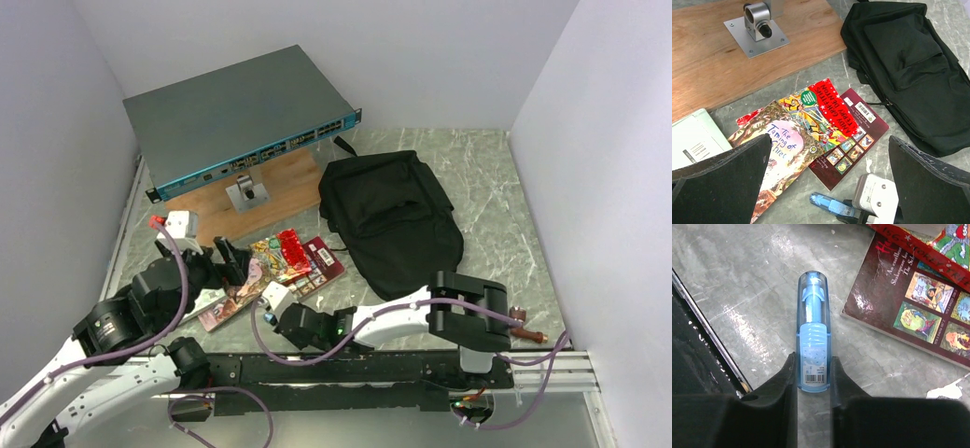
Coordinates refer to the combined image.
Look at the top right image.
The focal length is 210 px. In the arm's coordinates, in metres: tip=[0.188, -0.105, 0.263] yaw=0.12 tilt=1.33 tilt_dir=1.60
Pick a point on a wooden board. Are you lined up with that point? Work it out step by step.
Wooden board: at (698, 53)
Where the gripper would land if lowered vertically: (786, 177)
Error right in the image ≈ -0.188 m
Error up in the image ≈ 0.217 m
Image right, in the arm's axes = (cos(yaw), sin(yaw)) = (cos(0.12), sin(0.12)) = (0.993, 0.120)
Image up, in the arm's axes = (-sin(yaw), cos(yaw)) = (-0.120, 0.993)
Move = error right × image right + error up × image up = -0.188 × (0.993, 0.120) + 0.217 × (-0.120, 0.993) = (-0.213, 0.193) m
Target = tip + move = (0.188, -0.105) + (-0.213, 0.193) = (-0.025, 0.088) m
Length of the move = √((-0.213)² + 0.193²) = 0.287 m
Lined up (within 0.02 m)? 0.287 ≥ 0.02, so no
